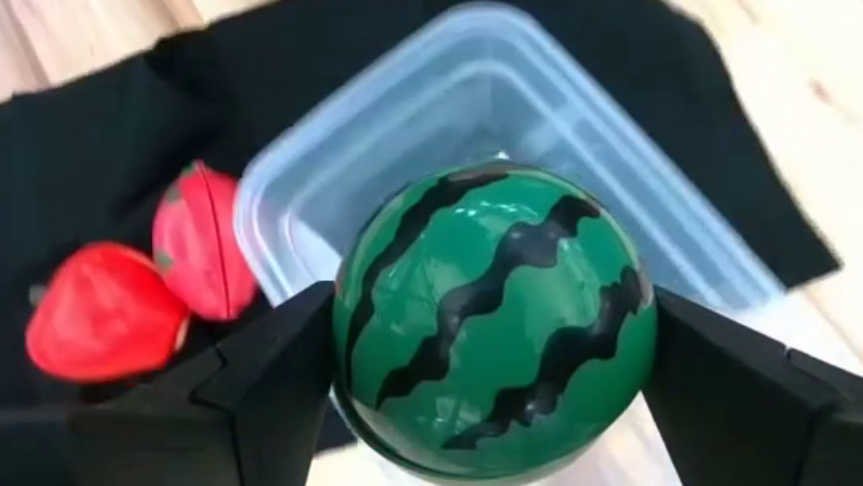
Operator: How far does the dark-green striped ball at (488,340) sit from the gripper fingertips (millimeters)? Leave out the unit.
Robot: 32
